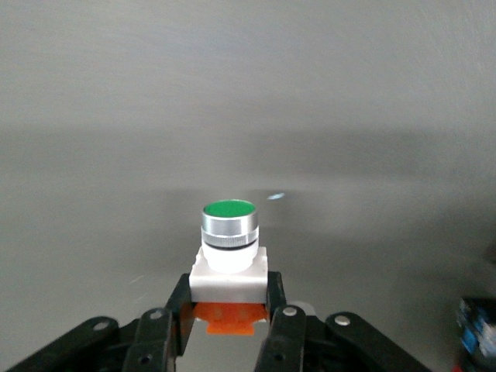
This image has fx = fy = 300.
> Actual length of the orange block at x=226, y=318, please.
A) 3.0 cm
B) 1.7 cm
A
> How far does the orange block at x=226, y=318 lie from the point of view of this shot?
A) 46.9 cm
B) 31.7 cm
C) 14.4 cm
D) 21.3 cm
C
